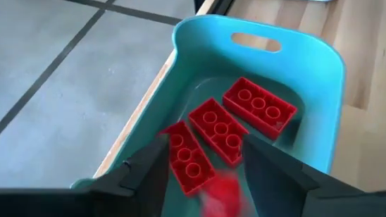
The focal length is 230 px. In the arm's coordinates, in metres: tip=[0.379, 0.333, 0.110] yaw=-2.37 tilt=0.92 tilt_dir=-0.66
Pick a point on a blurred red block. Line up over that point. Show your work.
Blurred red block: pixel (219, 198)
Spot straight below the gripper: (222, 189)
Gap right in the image ≈ -0.003 m
Gap up in the image ≈ -0.007 m
Image right, in the arm's axes = (cos(yaw), sin(yaw)) = (cos(-2.37), sin(-2.37)) = (-0.717, -0.697)
Image up, in the arm's axes = (-sin(yaw), cos(yaw)) = (0.697, -0.717)
Move = gap right * image right + gap up * image up = -0.003 * (-0.717, -0.697) + (-0.007) * (0.697, -0.717) = (-0.003, 0.007) m
Goal = tip + move = (0.379, 0.333) + (-0.003, 0.007) = (0.376, 0.340) m
Distance to move = sqrt((-0.003)^2 + 0.007^2) = 0.008 m
Lined up before the move (within 0.02 m)? 0.008 < 0.02, so yes
